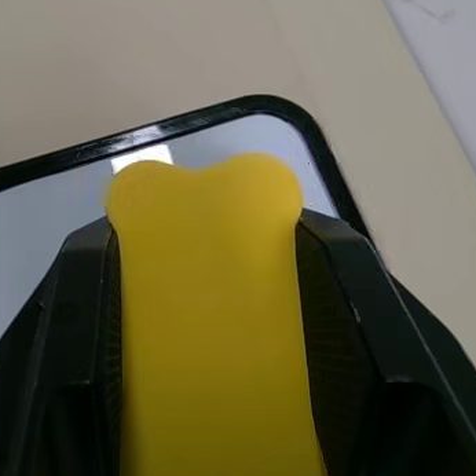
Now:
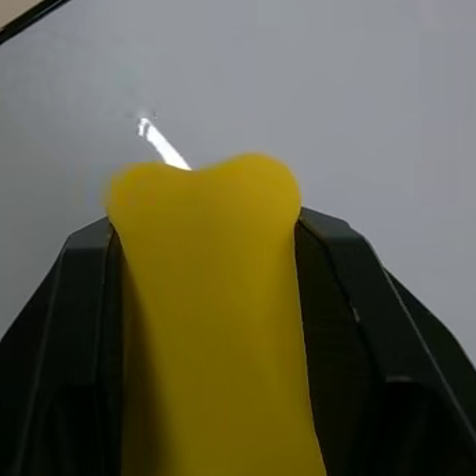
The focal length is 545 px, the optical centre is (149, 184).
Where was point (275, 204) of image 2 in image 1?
moved
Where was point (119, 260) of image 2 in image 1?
on the gripper
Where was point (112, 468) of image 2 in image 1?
on the gripper
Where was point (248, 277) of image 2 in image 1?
moved
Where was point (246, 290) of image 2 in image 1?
moved
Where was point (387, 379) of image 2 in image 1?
on the gripper
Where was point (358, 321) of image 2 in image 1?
on the gripper
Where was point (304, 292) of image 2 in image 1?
on the gripper
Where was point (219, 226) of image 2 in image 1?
moved
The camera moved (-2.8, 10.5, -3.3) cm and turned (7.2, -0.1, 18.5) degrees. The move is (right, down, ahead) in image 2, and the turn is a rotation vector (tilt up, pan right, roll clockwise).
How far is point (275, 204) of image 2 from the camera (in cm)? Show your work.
Match in image 1: it moved, so can't triangulate
Depth by eye: about 9.1 cm
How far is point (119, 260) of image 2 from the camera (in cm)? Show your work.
Match in image 1: it moves with the camera, so can't triangulate
Depth by eye: about 8.8 cm
